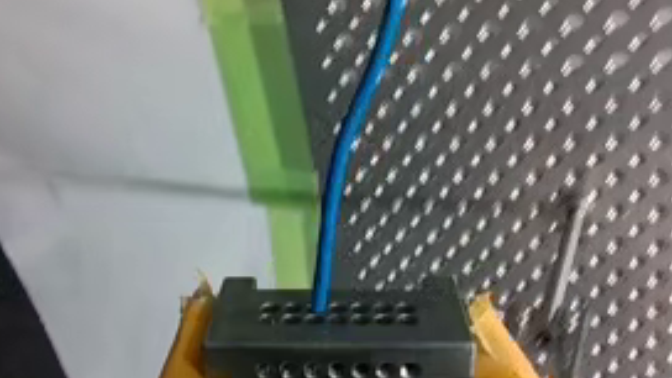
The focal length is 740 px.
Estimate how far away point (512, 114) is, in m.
0.391
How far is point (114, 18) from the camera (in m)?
0.464
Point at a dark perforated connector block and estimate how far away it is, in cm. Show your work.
Position in the image: (384, 349)
Endpoints: (205, 341), (470, 338)
Span in pixels = sqrt((470 - 205)^2 + (341 - 338)^2) = 265 px
True span: about 4.0 cm
Distance from the camera = focal length * true span / span in pixels = 740 * 4.0 / 265 = 11.2 cm
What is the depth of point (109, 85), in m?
0.492
